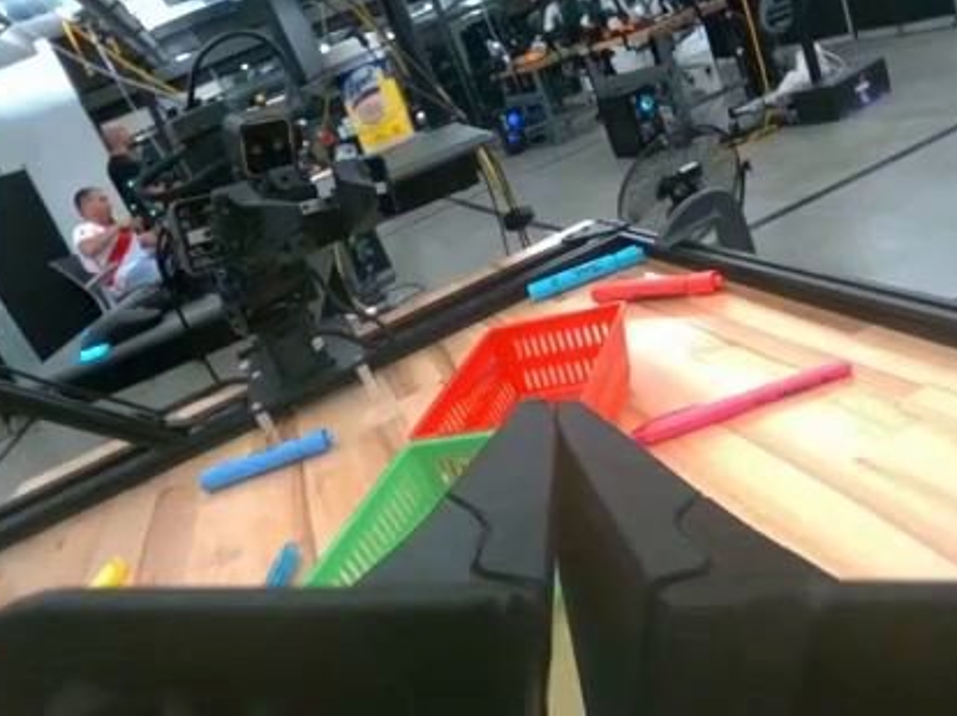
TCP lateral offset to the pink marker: right 12.0 cm
